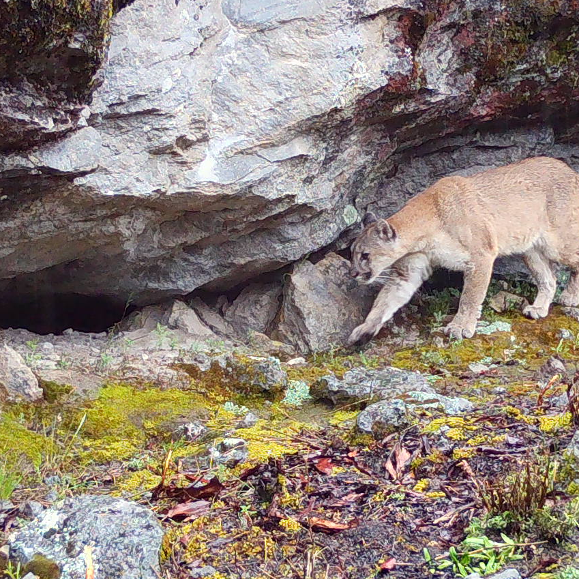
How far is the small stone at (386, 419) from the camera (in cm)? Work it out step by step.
Edge pixels: (356, 426), (408, 409)
Physical size ≈ 29.4 cm
Apparent size = √((408 - 356)² + (426 - 409)²) = 55 px
Focal length ≈ 910 px
Depth = focal length × physical size / apparent size = 910 × 29.4 / 55 = 486.4 cm
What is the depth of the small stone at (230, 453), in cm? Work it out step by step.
Edge pixels: (208, 451), (248, 451)
Physical size ≈ 21.6 cm
Apparent size = 248 - 208 = 40 px
Depth = focal length × physical size / apparent size = 910 × 21.6 / 40 = 491.4 cm
